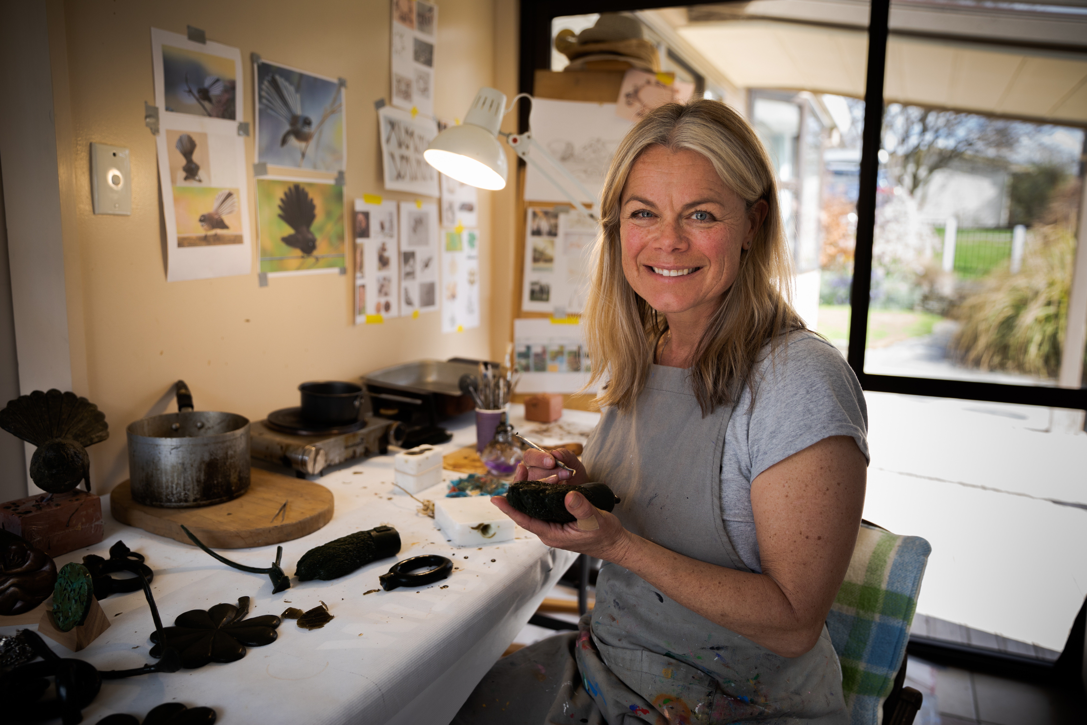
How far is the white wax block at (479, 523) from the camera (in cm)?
139.0
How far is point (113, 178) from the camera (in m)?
1.473
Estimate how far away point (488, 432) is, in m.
1.928
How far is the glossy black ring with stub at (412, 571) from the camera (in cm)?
121.5
